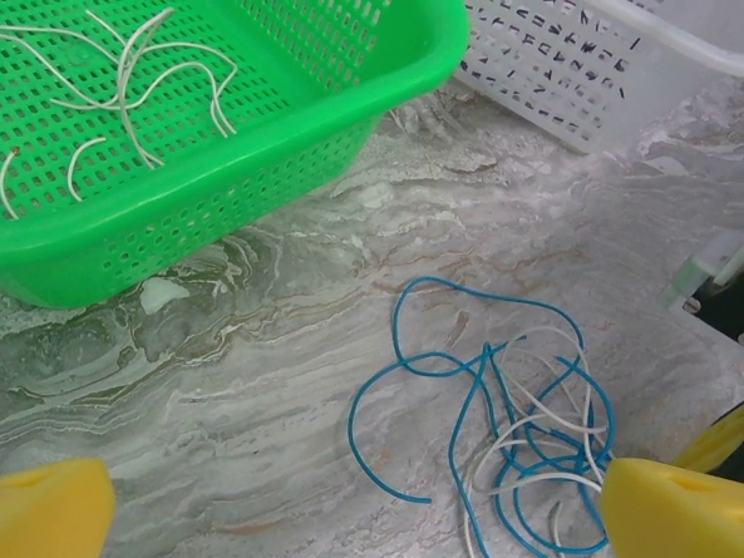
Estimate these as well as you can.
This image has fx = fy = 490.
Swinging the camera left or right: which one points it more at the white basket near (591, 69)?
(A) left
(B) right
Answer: B
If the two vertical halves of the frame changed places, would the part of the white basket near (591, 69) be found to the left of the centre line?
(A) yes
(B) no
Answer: A
